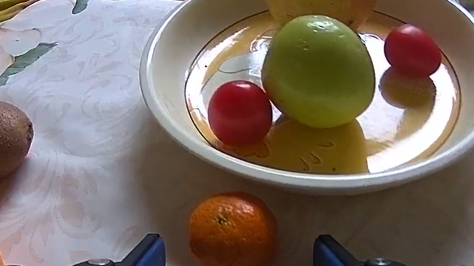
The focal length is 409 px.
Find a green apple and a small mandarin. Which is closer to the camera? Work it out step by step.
Green apple: pixel (318, 72), depth ~ 17.2 cm
Small mandarin: pixel (232, 235), depth ~ 14.7 cm
Comparison: 14.7 < 17.2
Closer: small mandarin
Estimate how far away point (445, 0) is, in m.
0.222
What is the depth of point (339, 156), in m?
0.188
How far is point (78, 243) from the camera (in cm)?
18.1
